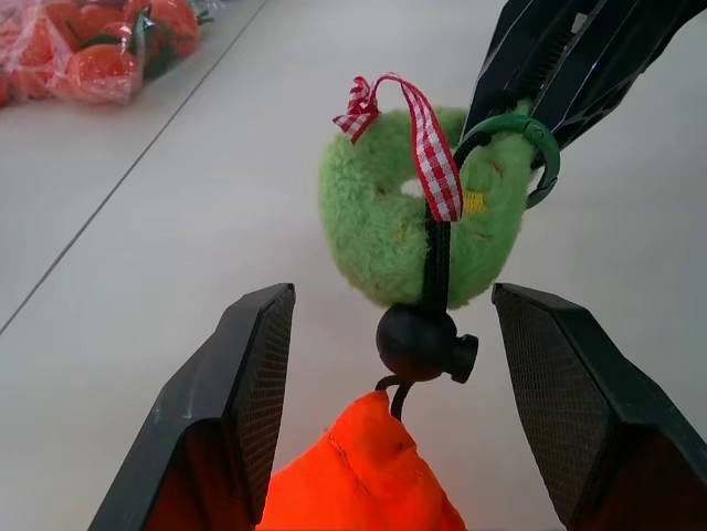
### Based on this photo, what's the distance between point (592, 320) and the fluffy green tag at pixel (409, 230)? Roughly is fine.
The real-world distance between point (592, 320) and the fluffy green tag at pixel (409, 230) is approximately 37 mm.

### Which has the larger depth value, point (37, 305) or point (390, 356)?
Out of point (37, 305) and point (390, 356), the one further from the camera is point (37, 305).

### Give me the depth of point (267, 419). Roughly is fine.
From the viewpoint of this photo, point (267, 419) is 78 mm away.

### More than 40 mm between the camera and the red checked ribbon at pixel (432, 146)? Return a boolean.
true

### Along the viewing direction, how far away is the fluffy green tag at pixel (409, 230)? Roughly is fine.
The fluffy green tag at pixel (409, 230) is at a depth of 88 mm.

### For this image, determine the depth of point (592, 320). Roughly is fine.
Point (592, 320) appears at a camera distance of 75 mm.

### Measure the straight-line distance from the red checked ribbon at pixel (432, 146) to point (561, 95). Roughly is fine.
The red checked ribbon at pixel (432, 146) and point (561, 95) sit about 31 mm from each other.

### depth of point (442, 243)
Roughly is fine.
From the look of it, point (442, 243) is 85 mm from the camera.

